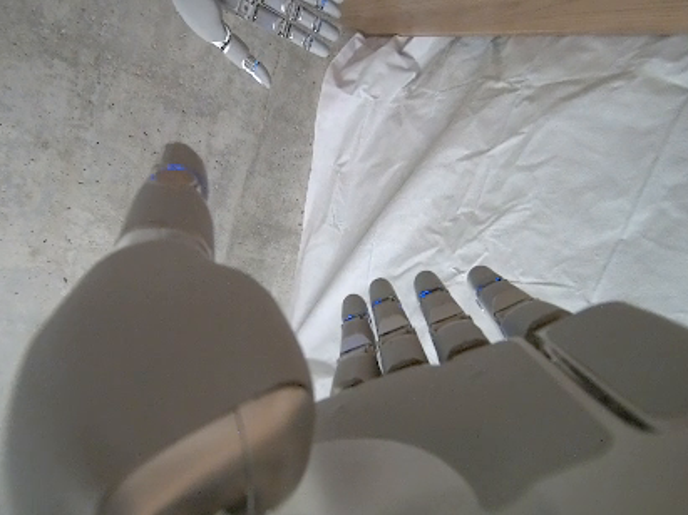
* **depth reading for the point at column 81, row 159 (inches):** 30.4
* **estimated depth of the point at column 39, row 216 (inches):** 30.1
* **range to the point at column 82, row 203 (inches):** 31.6
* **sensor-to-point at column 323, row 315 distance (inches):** 37.9
